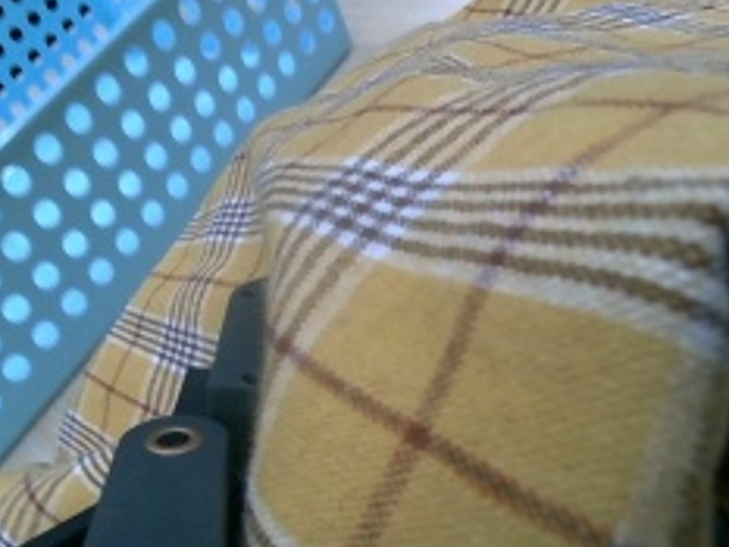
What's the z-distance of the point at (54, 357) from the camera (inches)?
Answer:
9.2 inches
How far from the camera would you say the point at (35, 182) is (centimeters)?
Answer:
21.3 centimeters
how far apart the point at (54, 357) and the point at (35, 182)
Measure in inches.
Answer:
2.5 inches
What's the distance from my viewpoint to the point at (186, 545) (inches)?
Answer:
2.4 inches
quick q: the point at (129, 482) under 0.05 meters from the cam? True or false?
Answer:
false
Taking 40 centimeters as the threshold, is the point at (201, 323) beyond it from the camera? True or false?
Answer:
false
